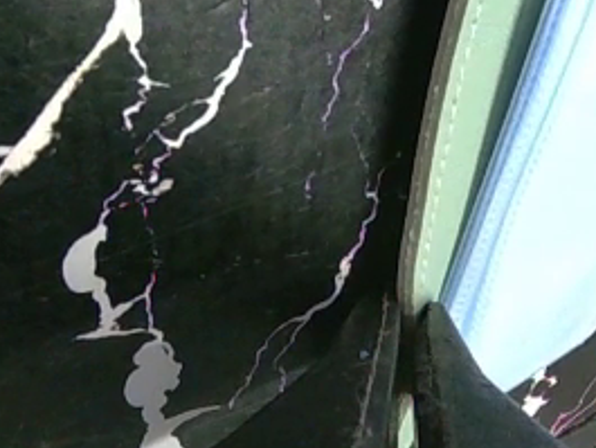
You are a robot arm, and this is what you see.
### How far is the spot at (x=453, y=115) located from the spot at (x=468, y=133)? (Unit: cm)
0.5 centimeters

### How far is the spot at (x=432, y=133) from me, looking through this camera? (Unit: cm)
12.1 centimeters

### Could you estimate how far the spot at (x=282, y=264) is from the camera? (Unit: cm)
13.0 centimeters

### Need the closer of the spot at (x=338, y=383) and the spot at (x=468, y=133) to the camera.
the spot at (x=338, y=383)

